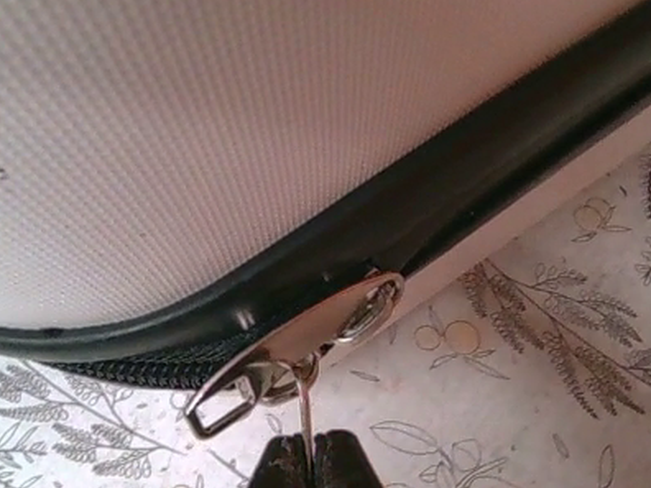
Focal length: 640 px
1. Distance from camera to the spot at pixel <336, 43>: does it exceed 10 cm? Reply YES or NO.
NO
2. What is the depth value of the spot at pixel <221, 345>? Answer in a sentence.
Looking through the camera, the spot at pixel <221, 345> is about 10.1 cm away.
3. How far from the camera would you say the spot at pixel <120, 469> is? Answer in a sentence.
Seen from the camera, the spot at pixel <120, 469> lies at a depth of 19.7 cm.
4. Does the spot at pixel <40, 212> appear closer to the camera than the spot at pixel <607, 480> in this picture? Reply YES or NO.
YES
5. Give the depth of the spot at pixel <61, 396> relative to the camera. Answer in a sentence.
The spot at pixel <61, 396> sits 20.8 cm from the camera.
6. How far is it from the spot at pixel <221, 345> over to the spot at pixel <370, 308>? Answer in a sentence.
From the spot at pixel <221, 345> to the spot at pixel <370, 308> it is 2.9 cm.
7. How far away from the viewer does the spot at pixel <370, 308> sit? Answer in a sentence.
The distance from the camera to the spot at pixel <370, 308> is 11.5 cm.
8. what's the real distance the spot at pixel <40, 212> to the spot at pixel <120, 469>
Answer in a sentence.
The estimated distance from the spot at pixel <120, 469> to the spot at pixel <40, 212> is 15.1 cm.
